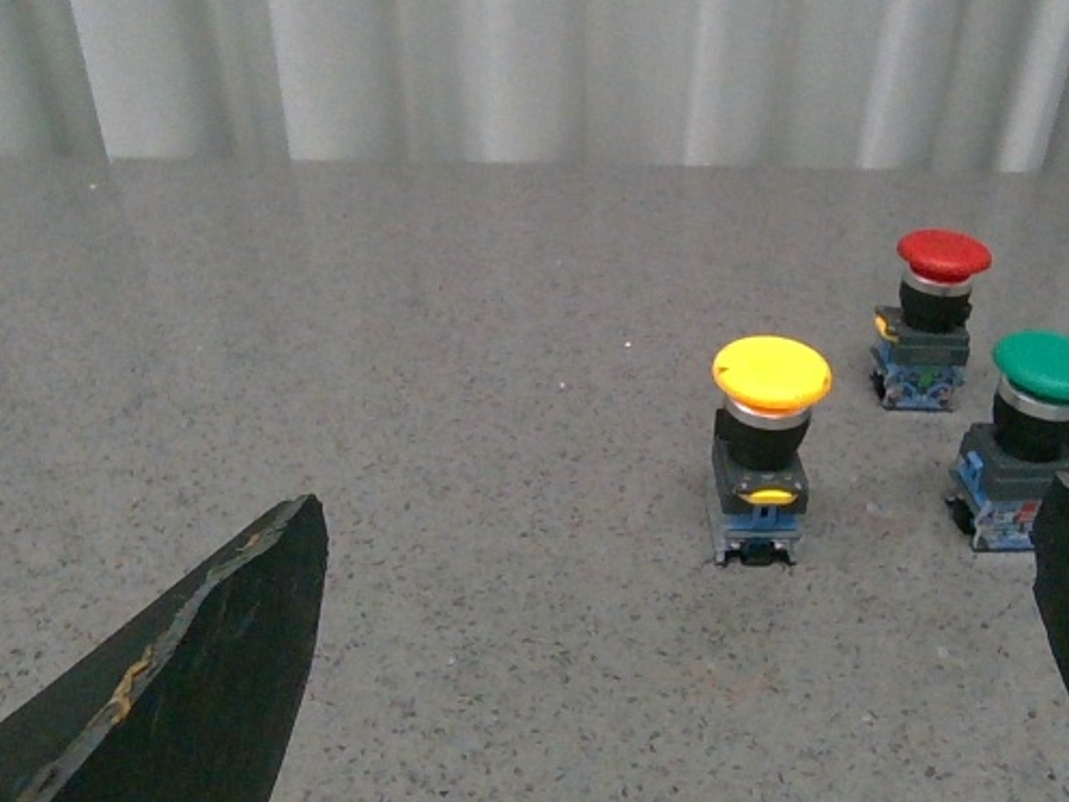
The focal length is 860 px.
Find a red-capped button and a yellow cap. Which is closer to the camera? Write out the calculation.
Red-capped button: pixel (943, 256), depth ~ 35.6 cm
Yellow cap: pixel (771, 375), depth ~ 27.7 cm
Comparison: 27.7 < 35.6
Closer to the camera: yellow cap
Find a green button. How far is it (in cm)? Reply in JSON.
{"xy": [1052, 366], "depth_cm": 28.1}
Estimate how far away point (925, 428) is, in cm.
37.8
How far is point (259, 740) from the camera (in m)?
0.084
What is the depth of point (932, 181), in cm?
67.0
